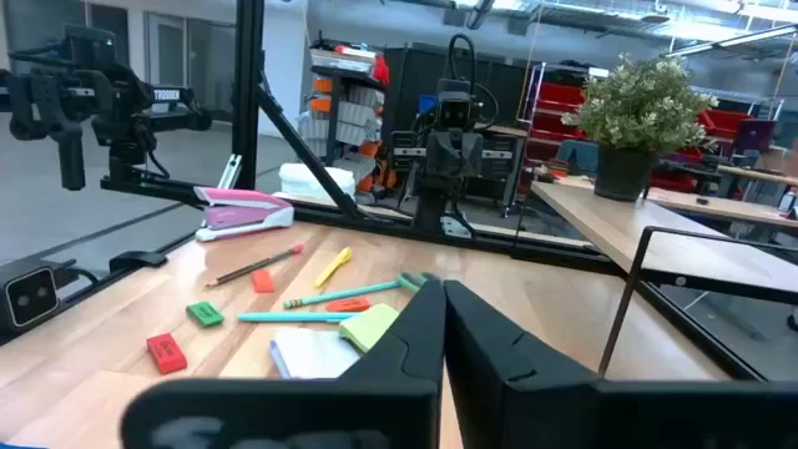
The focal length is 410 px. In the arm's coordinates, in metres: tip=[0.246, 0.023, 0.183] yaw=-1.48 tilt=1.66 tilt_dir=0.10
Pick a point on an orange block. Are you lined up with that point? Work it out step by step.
Orange block: pixel (262, 278)
Where the gripper would land if lowered vertically: below the picture
Gap right in the picture ≈ -0.162 m
Gap up in the picture ≈ 0.374 m
Picture right, in the arm's axes = (cos(yaw), sin(yaw)) = (cos(-1.48), sin(-1.48)) = (0.091, -0.996)
Picture up, in the arm's axes = (-sin(yaw), cos(yaw)) = (0.996, 0.091)
Move = gap right · picture right + gap up · picture up = -0.162 · (0.091, -0.996) + 0.374 · (0.996, 0.091) = (0.358, 0.195) m
New position = tip + move = (0.246, 0.023) + (0.358, 0.195) = (0.604, 0.218) m
Length of the move = √(0.358² + 0.195²) = 0.408 m
Lined up (within 0.02 m)? 0.408 ≥ 0.02, so no
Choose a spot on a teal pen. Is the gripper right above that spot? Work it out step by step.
Teal pen: pixel (267, 317)
Where the gripper would land if lowered vertically: below the picture
Gap right in the picture ≈ -0.127 m
Gap up in the picture ≈ 0.289 m
Picture right, in the arm's axes = (cos(yaw), sin(yaw)) = (cos(-1.48), sin(-1.48)) = (0.091, -0.996)
Picture up, in the arm's axes = (-sin(yaw), cos(yaw)) = (0.996, 0.091)
Move = gap right · picture right + gap up · picture up = -0.127 · (0.091, -0.996) + 0.289 · (0.996, 0.091) = (0.276, 0.153) m
New position = tip + move = (0.246, 0.023) + (0.276, 0.153) = (0.522, 0.176) m
Length of the move = √(0.276² + 0.153²) = 0.316 m
Lined up (within 0.02 m)? 0.316 ≥ 0.02, so no
